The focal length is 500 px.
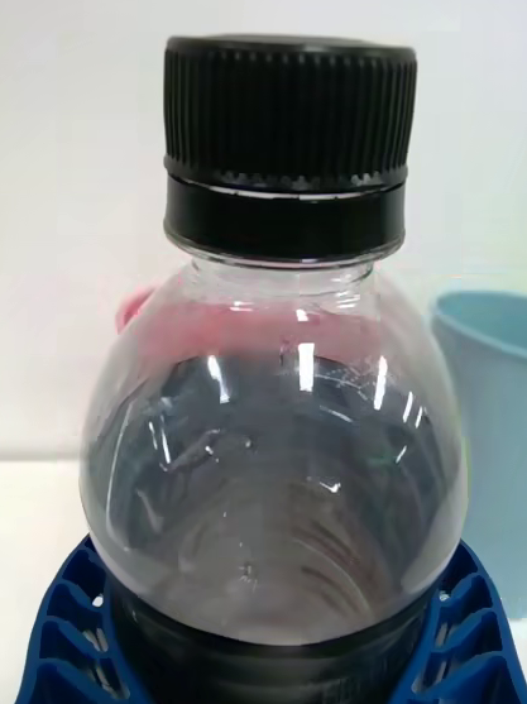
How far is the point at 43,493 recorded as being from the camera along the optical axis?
0.463 metres

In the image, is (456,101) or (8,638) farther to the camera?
(456,101)

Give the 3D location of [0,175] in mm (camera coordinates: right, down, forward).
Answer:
(-213, -143, 407)

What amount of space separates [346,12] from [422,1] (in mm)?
63

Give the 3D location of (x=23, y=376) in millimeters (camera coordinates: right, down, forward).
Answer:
(-228, 23, 475)

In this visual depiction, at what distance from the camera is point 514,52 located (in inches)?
16.42

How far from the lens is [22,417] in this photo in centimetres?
49.2

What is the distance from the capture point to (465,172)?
1.484ft

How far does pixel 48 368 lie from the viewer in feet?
1.563

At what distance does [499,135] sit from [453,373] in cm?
24.8

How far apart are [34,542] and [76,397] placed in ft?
0.459

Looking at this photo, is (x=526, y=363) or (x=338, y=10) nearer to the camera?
(x=526, y=363)

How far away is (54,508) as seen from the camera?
0.447 m

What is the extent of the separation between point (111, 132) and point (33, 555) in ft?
1.137

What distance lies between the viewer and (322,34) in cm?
39.8

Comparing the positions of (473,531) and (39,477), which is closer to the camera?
(473,531)

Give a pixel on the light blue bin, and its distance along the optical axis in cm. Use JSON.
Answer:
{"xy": [520, 430], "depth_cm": 31.5}

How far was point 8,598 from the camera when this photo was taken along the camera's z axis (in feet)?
1.182
